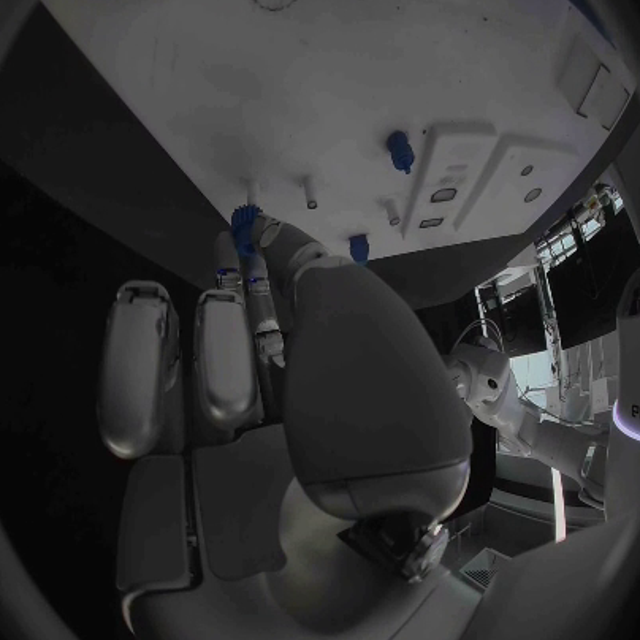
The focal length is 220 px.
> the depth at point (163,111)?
0.066 m
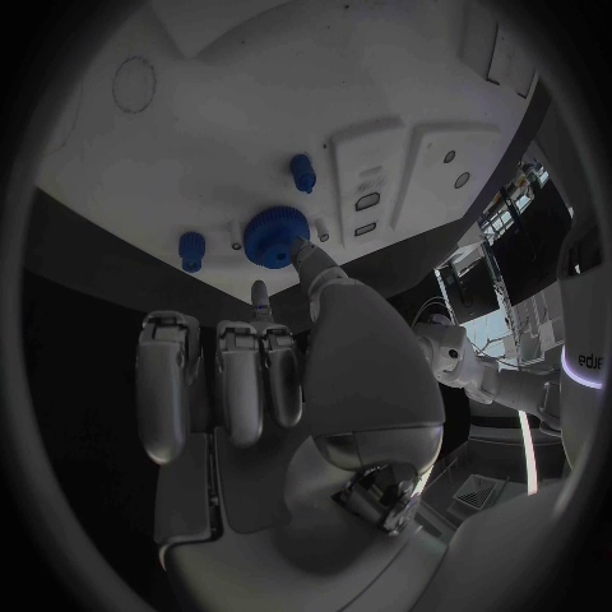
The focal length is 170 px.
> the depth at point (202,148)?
0.068 m
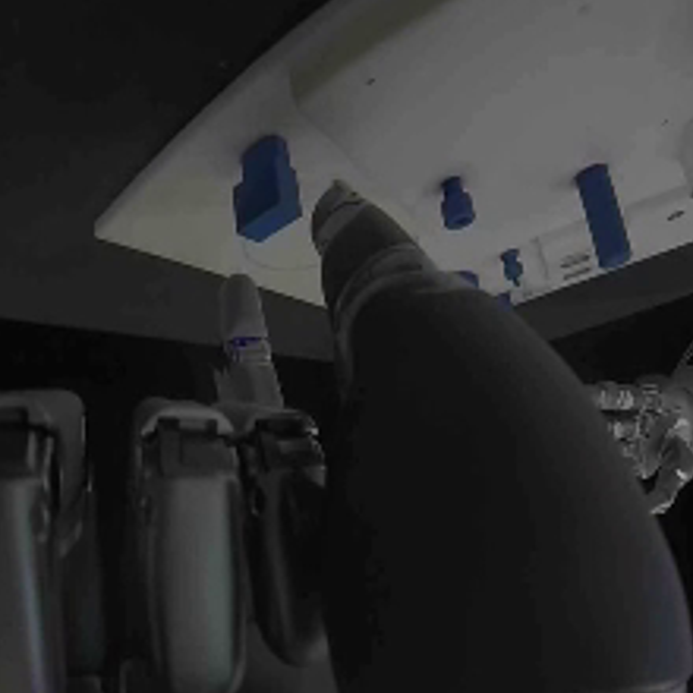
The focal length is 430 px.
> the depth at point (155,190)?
0.156 m
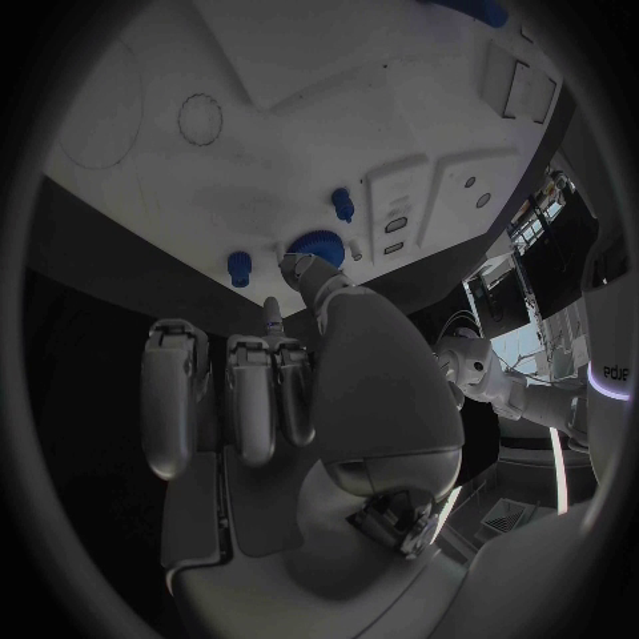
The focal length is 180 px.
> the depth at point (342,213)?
0.118 m
